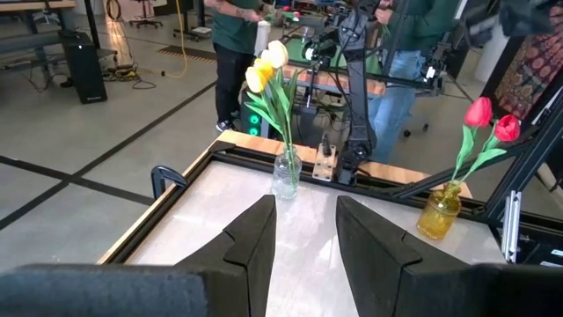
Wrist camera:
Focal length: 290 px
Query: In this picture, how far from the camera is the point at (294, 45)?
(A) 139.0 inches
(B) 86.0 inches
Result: (B)
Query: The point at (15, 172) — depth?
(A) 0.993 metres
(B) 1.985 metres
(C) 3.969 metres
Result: (B)
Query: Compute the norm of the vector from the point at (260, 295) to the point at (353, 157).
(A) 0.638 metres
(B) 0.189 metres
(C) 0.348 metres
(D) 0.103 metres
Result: (A)
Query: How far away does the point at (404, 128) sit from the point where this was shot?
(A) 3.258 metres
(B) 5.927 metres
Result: (A)
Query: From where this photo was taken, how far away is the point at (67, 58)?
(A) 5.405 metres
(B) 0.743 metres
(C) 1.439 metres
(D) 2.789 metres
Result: (D)
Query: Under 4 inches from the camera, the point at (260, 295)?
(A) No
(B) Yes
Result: (B)
